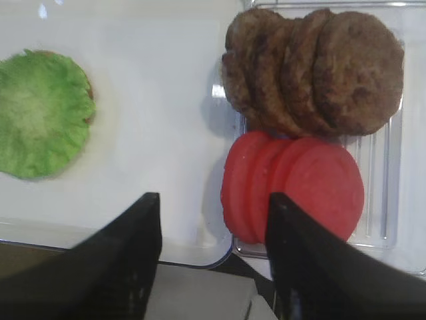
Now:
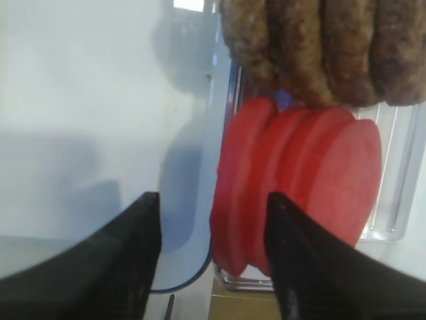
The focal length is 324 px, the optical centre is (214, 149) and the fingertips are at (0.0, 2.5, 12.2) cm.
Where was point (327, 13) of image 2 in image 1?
[282, 81]
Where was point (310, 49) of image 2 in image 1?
[272, 100]
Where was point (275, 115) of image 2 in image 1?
[268, 142]
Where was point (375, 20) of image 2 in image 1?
[312, 83]
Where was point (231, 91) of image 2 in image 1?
[241, 131]
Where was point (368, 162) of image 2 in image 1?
[343, 176]
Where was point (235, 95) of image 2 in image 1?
[243, 132]
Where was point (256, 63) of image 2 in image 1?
[244, 109]
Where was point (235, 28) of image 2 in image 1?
[230, 92]
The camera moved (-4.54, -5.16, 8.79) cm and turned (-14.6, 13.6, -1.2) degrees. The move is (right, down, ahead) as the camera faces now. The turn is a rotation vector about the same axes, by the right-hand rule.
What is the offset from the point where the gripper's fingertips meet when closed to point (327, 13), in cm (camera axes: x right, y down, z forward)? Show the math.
Match in image 1: (282, 81)
Lens distortion: small
Corrected for the turn = (282, 81) rotated by (14.6, -13.6, 1.2) degrees = (209, -9)
Shift in x = 209 − 327 = -118 px
Pixels from centre = 209 − 214 = -5 px
Depth = (focal length × move right − pixels from centre × move ahead) / shift = (324 × (-4.54) − (-5) × 8.79) / (-118) = (-1470.96 − (-43.95)) / (-118) = -1427.01 / (-118) = 12.1 cm
Right of the camera = (x − centre x) × depth / focal length = (327 − 214) × 12.1 / 324 = 4.2 cm
Down from the camera = (y − centre y) × depth / focal length = (13 − 149) × 12.1 / 324 = -5.1 cm
From the fingertips = (right, down, depth) − fingertips = (4.2, -5.1, 12.1) − (0.0, 2.5, 12.2) = (4.2, -7.6, -0.1) cm
Between the fingers? no
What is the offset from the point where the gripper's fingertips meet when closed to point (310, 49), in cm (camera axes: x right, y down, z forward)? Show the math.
Match in image 1: (272, 100)
Lens distortion: small
Corrected for the turn = (272, 100) rotated by (14.6, -13.6, 1.2) degrees = (197, 12)
Shift in x = 197 − 310 = -113 px
Pixels from centre = 197 − 214 = -17 px
Depth = (focal length × move right − pixels from centre × move ahead) / shift = (324 × (-4.54) − (-17) × 8.79) / (-113) = (-1470.96 − (-149.43)) / (-113) = -1321.53 / (-113) = 11.7 cm
Right of the camera = (x − centre x) × depth / focal length = (310 − 214) × 11.7 / 324 = 3.5 cm
Down from the camera = (y − centre y) × depth / focal length = (49 − 149) × 11.7 / 324 = -3.6 cm
From the fingertips = (right, down, depth) − fingertips = (3.5, -3.6, 11.7) − (0.0, 2.5, 12.2) = (3.5, -6.1, -0.5) cm
Between the fingers? no
